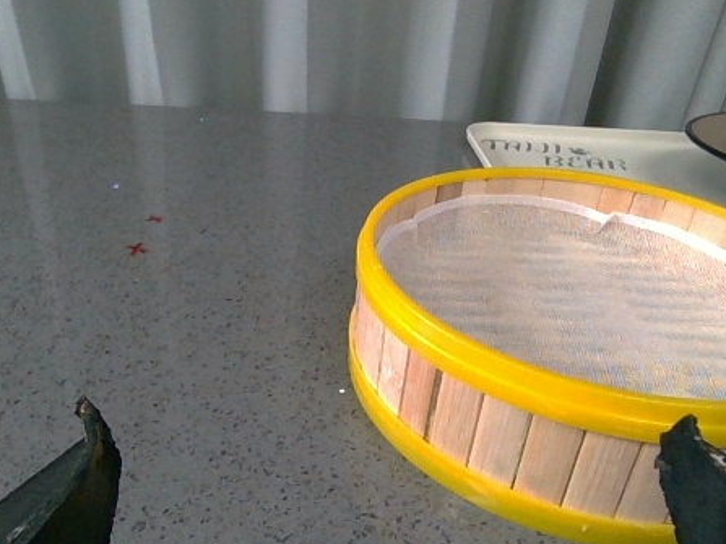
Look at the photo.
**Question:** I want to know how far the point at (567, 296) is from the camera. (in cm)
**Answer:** The point at (567, 296) sits about 33.9 cm away.

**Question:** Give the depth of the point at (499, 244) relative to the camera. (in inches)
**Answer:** Somewhere near 14.9 in.

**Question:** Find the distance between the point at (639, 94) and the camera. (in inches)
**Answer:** I'd estimate 28.3 in.

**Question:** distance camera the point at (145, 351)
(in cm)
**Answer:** Roughly 31.4 cm.

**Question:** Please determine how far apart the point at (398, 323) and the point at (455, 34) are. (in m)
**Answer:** About 0.504 m.

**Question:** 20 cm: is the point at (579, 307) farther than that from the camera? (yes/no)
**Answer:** Yes.

